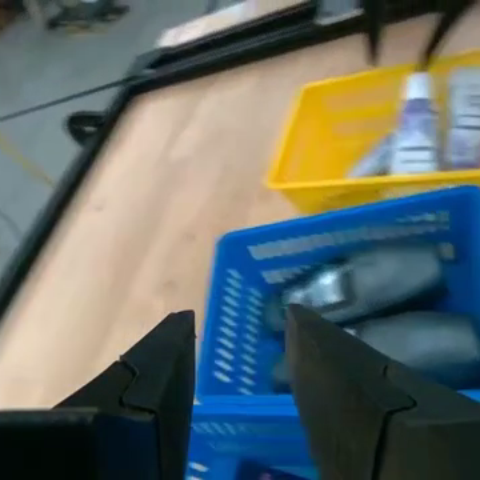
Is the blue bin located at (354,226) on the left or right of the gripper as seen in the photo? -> Right.
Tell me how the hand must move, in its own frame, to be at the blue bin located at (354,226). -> 3.2 inches right / 0.8 inches down / 5.7 inches forward.
